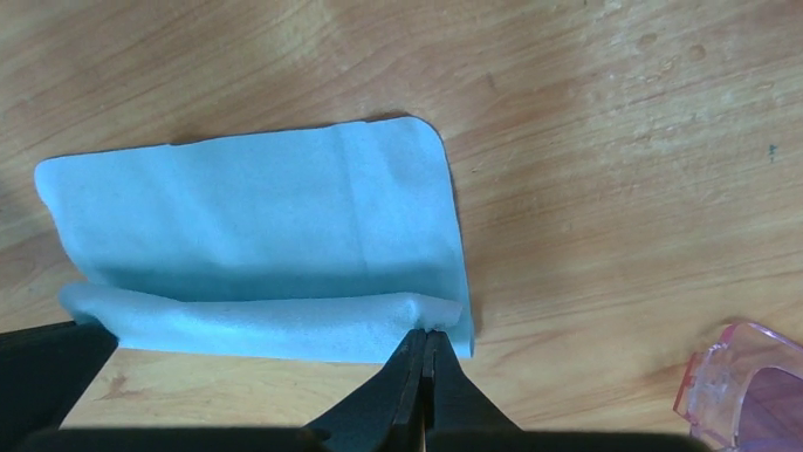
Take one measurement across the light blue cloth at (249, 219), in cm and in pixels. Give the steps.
True size ≈ 7.1 cm
Edge pixels: (240, 135), (266, 356)
Apparent size = √((266 - 240)² + (356 - 135)²) = 223 px
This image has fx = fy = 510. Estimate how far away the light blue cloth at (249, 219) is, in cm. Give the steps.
Depth = focal length · true size / apparent size = 510 · 7.1 / 223 = 16.2 cm
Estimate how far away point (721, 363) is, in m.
0.14
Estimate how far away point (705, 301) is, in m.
0.14
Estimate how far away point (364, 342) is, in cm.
15.4
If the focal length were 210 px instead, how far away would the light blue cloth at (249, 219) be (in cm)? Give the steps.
Depth = focal length · true size / apparent size = 210 · 7.1 / 223 = 6.7 cm
